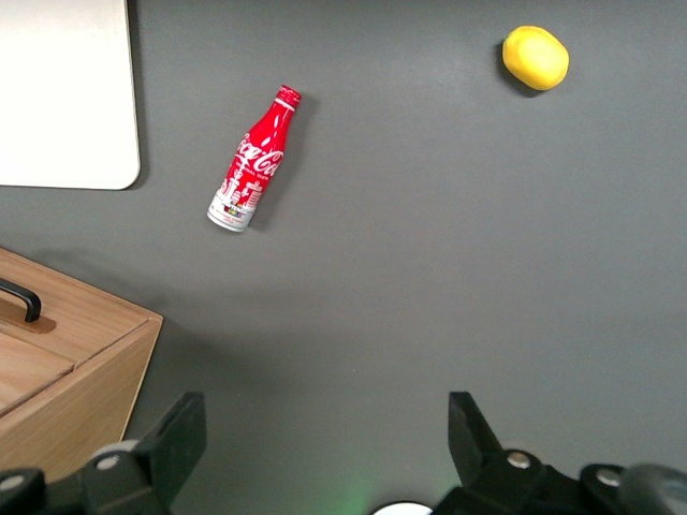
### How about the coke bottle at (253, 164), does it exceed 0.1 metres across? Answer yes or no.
no

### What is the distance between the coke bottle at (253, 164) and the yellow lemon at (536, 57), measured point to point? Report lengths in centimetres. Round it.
34 centimetres

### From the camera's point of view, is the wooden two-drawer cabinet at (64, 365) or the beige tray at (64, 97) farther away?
the beige tray

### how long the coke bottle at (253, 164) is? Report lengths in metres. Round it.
0.19 metres

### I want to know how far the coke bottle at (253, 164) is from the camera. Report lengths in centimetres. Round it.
49 centimetres

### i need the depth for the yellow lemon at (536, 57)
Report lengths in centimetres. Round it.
46 centimetres

